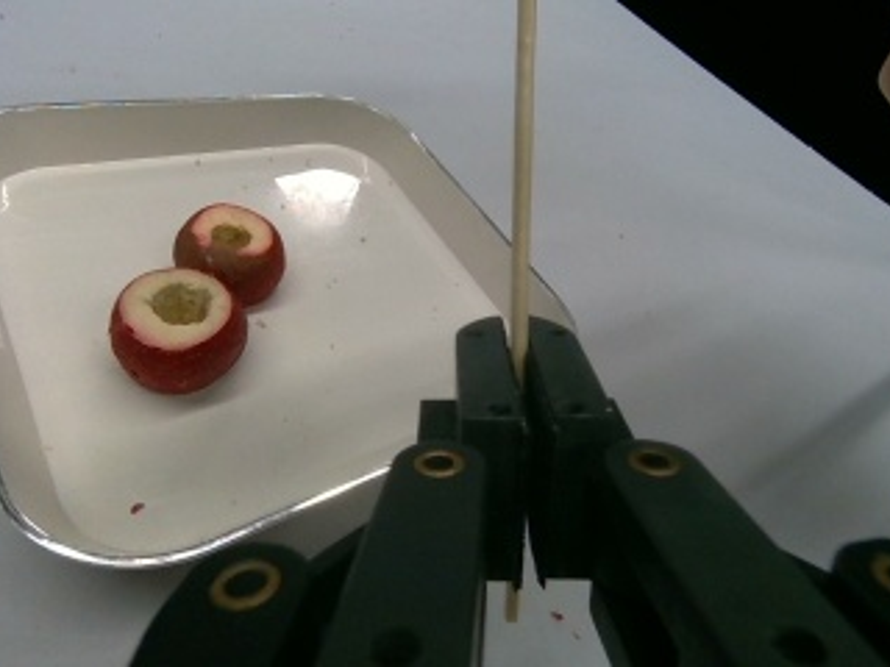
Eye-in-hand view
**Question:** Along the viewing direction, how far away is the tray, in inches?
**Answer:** roughly 5 inches

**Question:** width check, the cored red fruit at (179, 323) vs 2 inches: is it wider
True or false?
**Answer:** false

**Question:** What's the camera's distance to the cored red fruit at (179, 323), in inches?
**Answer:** roughly 6 inches

